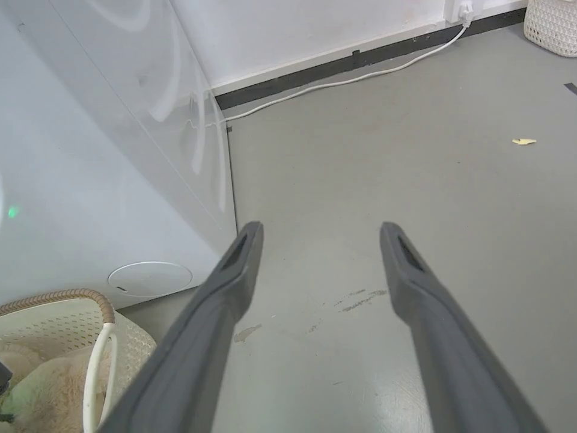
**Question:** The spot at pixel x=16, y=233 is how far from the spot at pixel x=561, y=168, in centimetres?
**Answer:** 82 cm.

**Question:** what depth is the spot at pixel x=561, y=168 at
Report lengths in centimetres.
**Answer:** 49 cm.

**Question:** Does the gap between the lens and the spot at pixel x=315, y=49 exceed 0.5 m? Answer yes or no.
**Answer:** Yes.

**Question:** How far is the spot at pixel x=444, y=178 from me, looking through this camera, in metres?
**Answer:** 0.54 m.

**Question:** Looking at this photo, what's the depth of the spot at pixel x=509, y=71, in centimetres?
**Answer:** 66 cm.

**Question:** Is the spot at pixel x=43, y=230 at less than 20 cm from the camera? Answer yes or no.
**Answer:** No.

